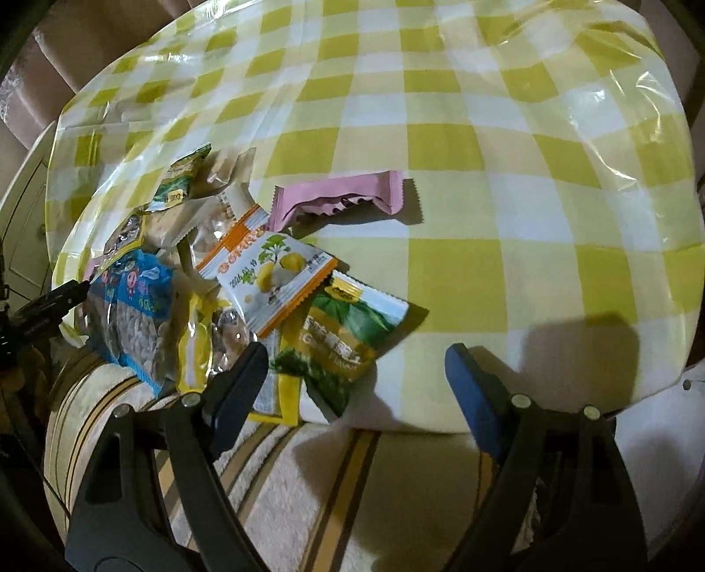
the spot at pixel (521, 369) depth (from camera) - 12 centimeters
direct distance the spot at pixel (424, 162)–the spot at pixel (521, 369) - 15 centimeters
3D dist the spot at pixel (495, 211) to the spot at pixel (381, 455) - 15 centimeters
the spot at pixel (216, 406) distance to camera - 7 centimeters
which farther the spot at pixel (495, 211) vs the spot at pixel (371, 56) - The spot at pixel (371, 56)
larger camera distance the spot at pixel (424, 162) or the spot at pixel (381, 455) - The spot at pixel (424, 162)
